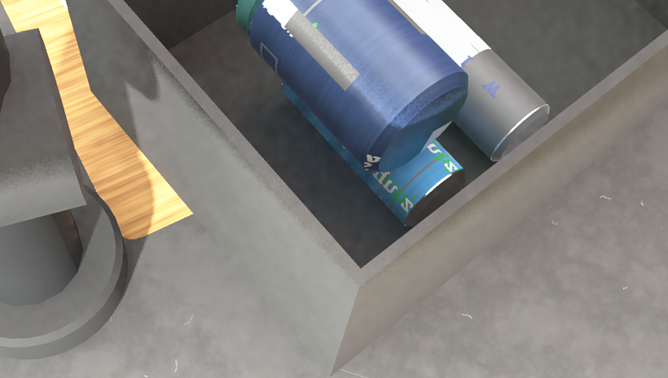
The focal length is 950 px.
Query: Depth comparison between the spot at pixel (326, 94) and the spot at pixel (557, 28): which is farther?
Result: The spot at pixel (557, 28)
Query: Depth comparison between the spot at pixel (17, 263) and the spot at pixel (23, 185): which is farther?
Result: The spot at pixel (17, 263)
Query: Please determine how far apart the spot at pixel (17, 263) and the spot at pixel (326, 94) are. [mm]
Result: Around 193 mm
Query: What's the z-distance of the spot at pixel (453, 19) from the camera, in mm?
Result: Around 653 mm
